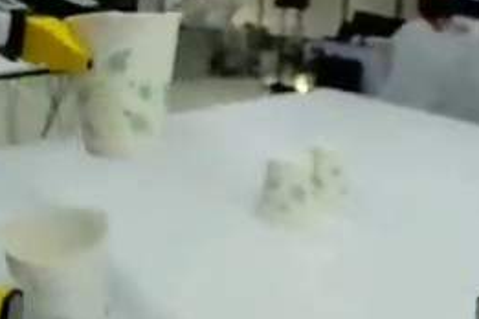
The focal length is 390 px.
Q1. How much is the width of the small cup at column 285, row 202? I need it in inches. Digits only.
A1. 2.3

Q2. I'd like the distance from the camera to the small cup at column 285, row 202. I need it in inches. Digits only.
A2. 17.3

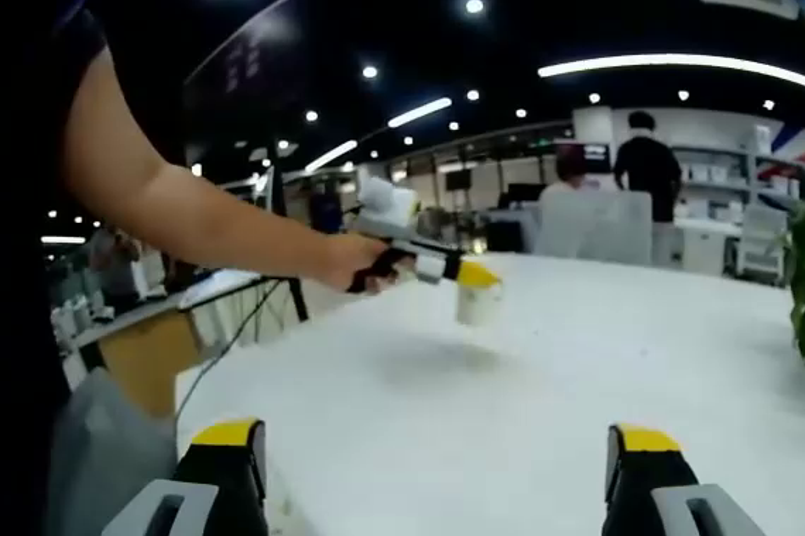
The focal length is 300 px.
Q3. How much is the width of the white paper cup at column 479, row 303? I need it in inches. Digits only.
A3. 2.1

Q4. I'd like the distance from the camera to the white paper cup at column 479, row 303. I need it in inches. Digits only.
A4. 14.5

